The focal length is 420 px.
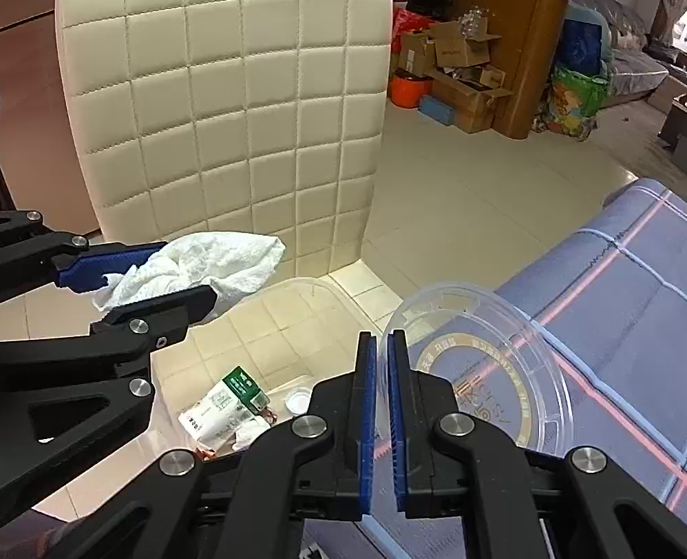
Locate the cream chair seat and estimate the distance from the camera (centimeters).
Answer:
(270, 320), 64.1 centimeters

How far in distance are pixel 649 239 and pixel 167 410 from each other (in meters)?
0.613

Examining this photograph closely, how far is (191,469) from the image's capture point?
0.071 m

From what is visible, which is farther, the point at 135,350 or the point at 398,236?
the point at 398,236

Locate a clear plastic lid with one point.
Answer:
(484, 375)

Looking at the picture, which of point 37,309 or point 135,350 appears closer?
point 135,350

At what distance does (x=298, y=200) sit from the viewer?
0.564m

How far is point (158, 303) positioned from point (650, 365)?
12.54 inches

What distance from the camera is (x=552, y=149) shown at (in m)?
2.082

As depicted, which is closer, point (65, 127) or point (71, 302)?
point (65, 127)

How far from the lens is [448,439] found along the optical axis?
7.7cm

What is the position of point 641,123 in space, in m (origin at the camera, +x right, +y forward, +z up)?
(2.444, 2.669, 1.233)

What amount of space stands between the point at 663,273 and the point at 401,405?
0.373 meters

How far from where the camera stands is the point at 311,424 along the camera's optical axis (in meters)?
0.083

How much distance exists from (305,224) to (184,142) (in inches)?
9.07

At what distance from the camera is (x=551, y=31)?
1677 mm

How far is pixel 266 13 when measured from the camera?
37.9 cm

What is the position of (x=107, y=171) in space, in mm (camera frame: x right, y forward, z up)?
(-245, 376, 103)

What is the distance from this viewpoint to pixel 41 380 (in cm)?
10.1
